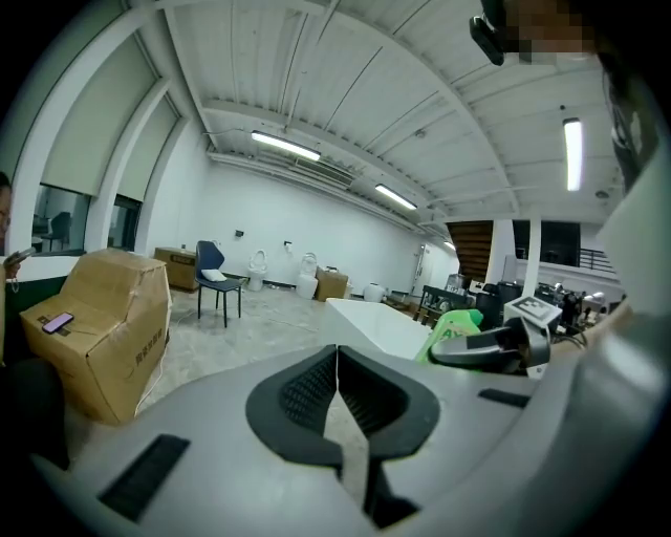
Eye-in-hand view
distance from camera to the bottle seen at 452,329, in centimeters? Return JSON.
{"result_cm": 18.9}

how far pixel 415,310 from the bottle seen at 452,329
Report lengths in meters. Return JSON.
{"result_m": 4.513}

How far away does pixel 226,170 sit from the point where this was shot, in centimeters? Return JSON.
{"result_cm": 299.0}

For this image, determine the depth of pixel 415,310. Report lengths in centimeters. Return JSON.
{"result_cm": 404.8}

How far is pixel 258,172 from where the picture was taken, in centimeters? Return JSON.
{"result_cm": 325.1}

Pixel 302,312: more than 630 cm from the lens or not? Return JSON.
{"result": false}

